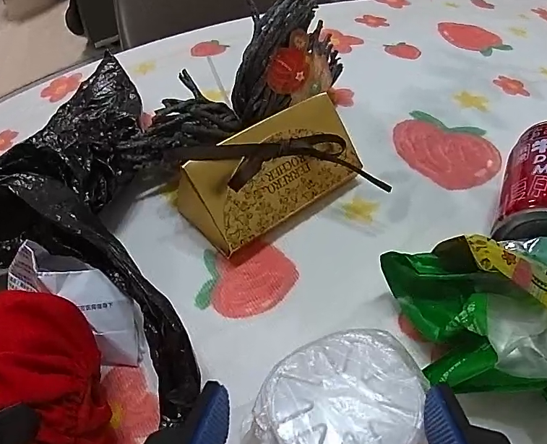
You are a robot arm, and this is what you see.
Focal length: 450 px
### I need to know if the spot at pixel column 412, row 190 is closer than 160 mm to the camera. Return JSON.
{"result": false}

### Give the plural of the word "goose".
Geese

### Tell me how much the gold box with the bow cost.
I can't tell what the gold box cost from the photo.

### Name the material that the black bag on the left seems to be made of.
It seems to be made of thin, shiny plastic.

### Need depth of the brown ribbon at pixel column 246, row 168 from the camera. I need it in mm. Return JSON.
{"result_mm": 203}

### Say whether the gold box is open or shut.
The gold box looks shut, with a ribbon tied around it.

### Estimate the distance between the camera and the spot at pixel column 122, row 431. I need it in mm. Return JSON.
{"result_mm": 172}

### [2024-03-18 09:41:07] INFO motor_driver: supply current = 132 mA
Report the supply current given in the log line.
The logged supply current is 132 mA.

